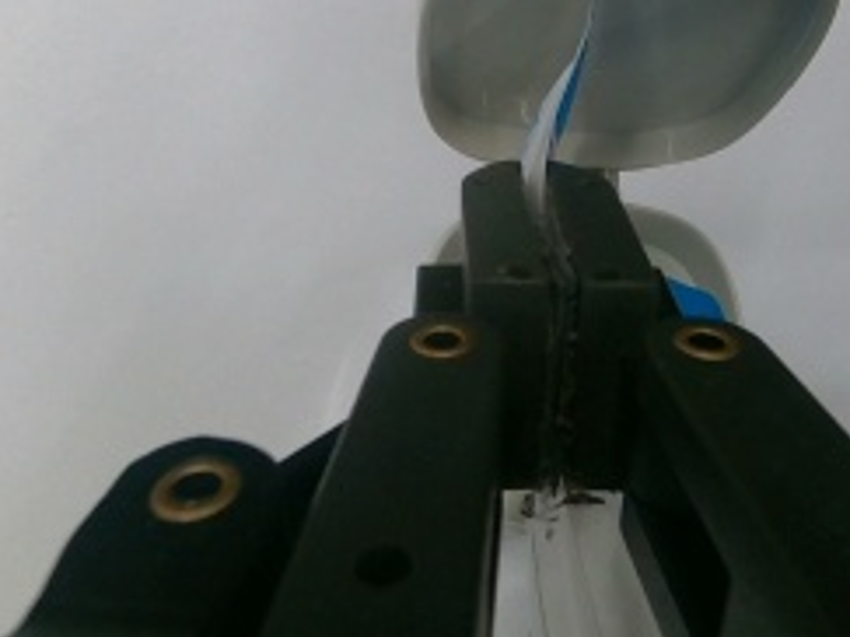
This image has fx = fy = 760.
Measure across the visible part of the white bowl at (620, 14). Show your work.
True size: about 7.3 cm
Edge pixels: (419, 0), (827, 30)
Size in the image = sqrt((827 - 419)^2 + (30 - 0)^2) = 409 px
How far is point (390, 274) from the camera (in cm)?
28.0
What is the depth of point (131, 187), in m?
0.286
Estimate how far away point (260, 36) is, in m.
0.313
